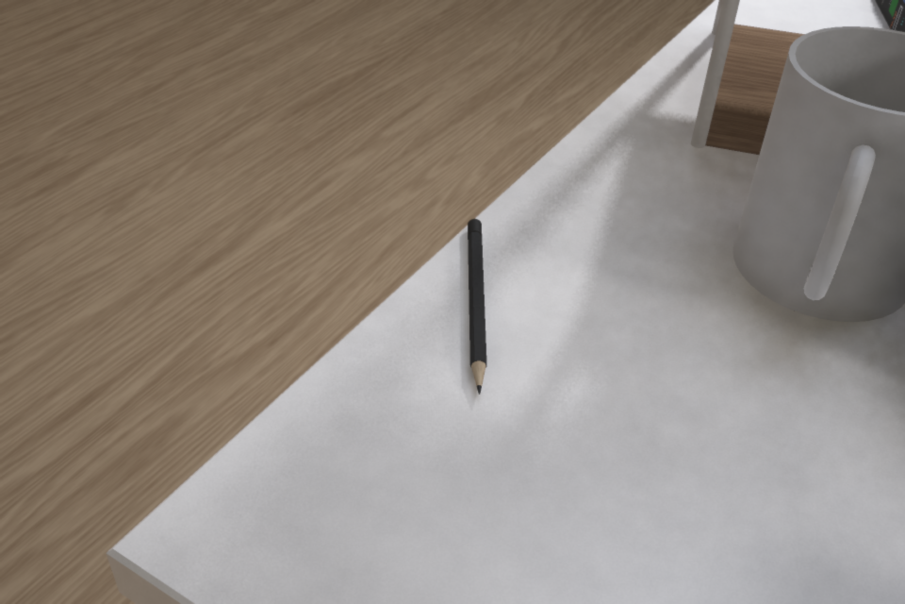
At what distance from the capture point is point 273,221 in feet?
6.049

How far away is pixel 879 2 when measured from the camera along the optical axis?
2.538 feet

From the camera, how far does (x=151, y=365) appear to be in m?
1.523

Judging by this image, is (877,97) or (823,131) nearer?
(823,131)

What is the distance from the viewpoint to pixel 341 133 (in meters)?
2.113

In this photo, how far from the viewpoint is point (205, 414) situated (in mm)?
1445

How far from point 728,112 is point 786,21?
0.194 meters

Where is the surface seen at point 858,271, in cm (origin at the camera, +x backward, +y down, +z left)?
(-44.4, -1.5, -19.3)

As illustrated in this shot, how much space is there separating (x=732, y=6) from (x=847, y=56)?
0.281 feet

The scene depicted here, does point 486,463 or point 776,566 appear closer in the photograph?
point 776,566

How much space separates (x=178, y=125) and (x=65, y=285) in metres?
0.580

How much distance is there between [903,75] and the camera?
466 millimetres

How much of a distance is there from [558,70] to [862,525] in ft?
7.024

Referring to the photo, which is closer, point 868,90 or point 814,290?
point 814,290

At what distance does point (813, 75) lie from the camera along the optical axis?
470mm

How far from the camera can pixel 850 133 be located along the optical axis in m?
0.406

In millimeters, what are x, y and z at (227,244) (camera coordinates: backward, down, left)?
(-1780, -109, 428)
